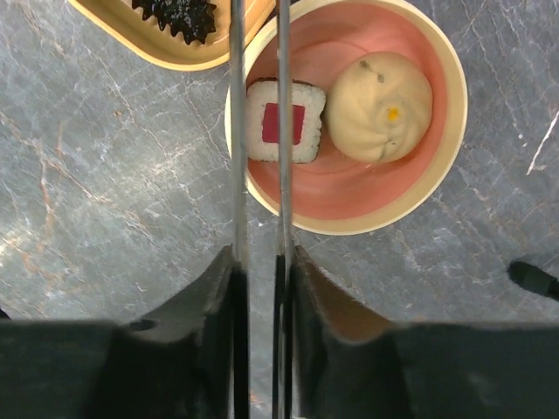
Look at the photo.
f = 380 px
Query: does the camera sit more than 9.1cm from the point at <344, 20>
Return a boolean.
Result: true
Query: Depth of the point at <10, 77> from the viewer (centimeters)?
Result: 20.3cm
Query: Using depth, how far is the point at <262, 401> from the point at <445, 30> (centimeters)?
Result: 30.3cm
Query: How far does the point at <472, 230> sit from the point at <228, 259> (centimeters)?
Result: 21.0cm
